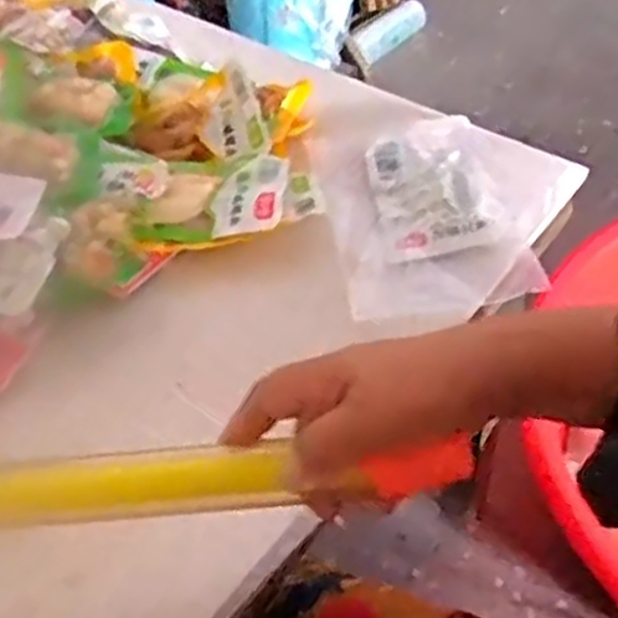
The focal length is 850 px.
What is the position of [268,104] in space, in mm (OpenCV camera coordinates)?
(-30, -162, 676)

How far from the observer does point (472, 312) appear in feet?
1.780

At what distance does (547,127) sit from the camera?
1518mm

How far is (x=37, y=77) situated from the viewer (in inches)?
27.61

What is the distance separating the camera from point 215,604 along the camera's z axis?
0.436 metres

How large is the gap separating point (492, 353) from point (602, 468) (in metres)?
0.071

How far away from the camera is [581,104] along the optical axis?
153.6cm

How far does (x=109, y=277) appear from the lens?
56.3 cm

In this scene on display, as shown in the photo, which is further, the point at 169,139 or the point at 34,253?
the point at 169,139

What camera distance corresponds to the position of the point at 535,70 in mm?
1560

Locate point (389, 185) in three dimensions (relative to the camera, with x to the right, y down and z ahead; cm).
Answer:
(6.1, -9.3, 63.0)

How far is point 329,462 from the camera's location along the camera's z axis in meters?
0.345

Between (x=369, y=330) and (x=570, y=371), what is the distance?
0.212 m

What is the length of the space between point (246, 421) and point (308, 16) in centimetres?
103.9

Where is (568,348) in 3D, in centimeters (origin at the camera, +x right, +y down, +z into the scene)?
(10.8, 1.6, 34.5)

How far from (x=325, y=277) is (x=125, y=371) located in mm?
142

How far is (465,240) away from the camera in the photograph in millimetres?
577

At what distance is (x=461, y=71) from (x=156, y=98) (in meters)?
0.935

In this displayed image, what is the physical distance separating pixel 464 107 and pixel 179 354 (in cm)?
110.7
